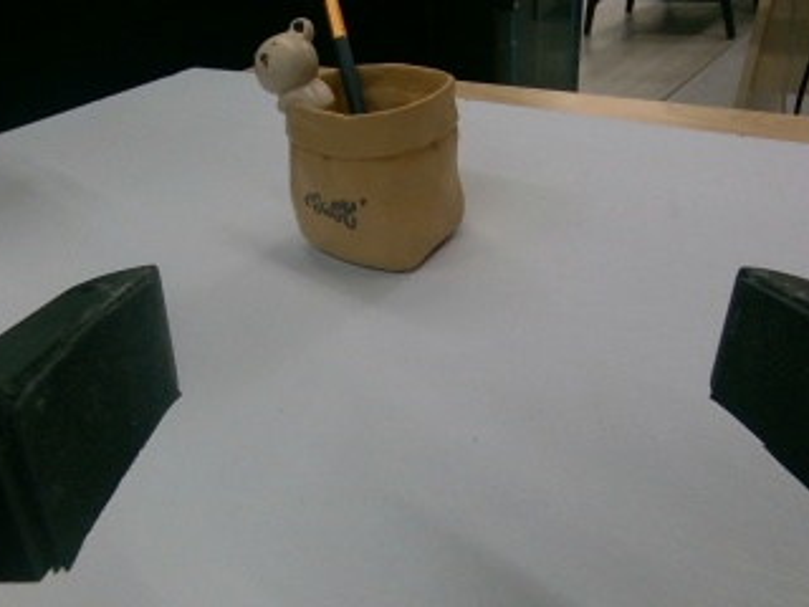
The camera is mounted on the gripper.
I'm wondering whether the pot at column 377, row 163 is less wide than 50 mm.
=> nope
